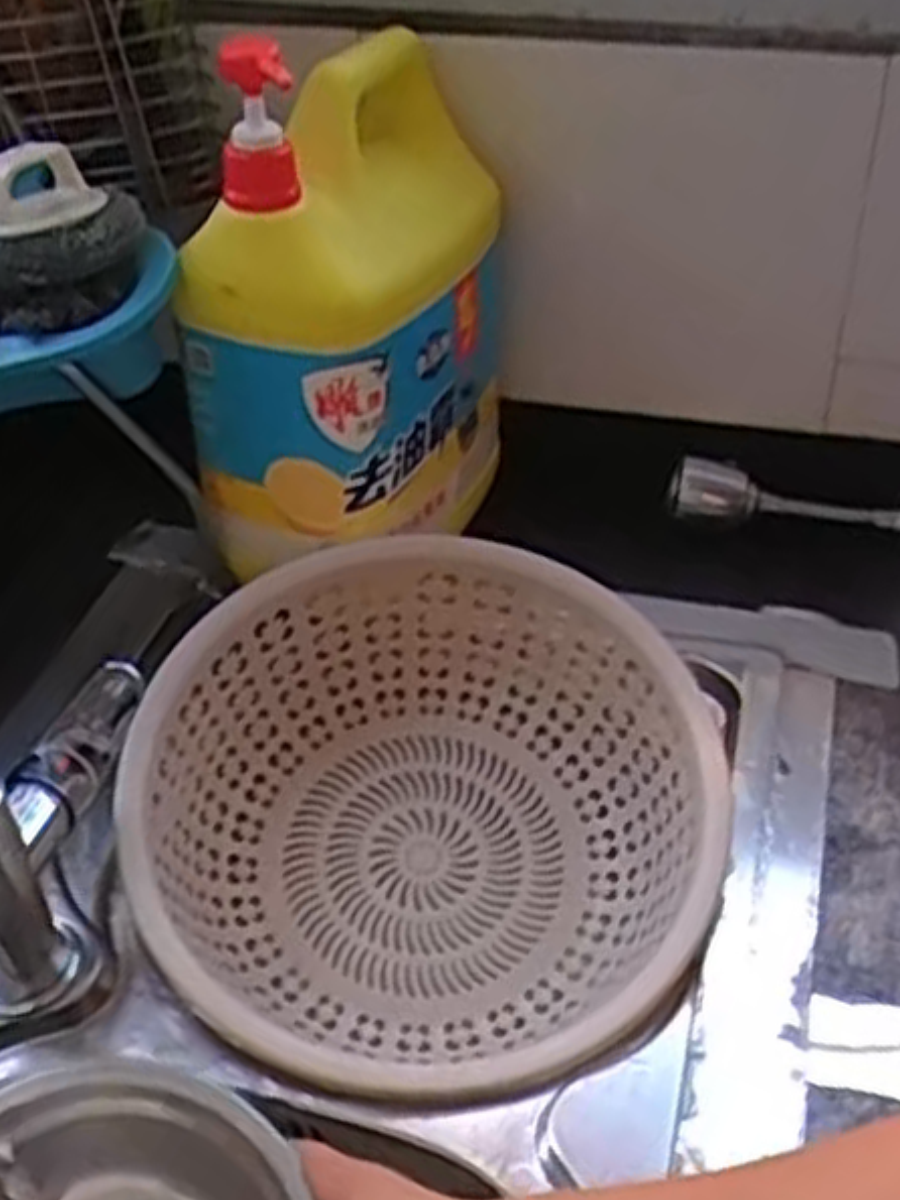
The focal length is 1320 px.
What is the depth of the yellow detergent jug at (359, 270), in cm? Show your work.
Edge pixels: (251, 36), (251, 580)
True size ≈ 30.3 cm
Apparent size = 580 - 36 = 544 px
Depth = focal length · true size / apparent size = 1320 · 30.3 / 544 = 73.5 cm
